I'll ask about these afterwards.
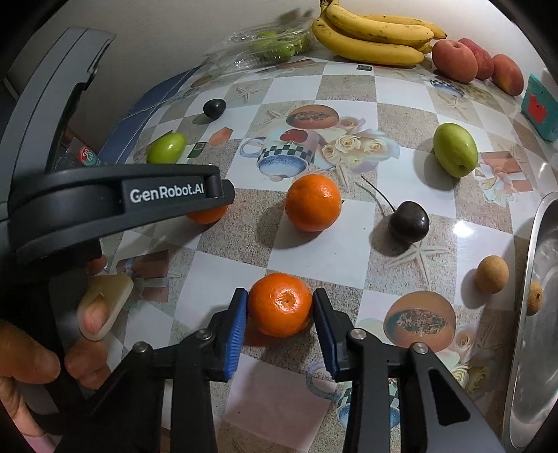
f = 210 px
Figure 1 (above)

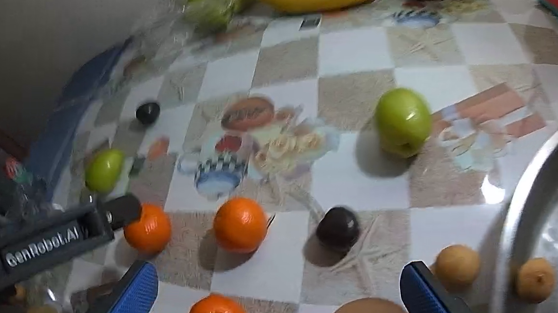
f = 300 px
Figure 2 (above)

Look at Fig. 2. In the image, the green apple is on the right.
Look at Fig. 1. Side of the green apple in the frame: left.
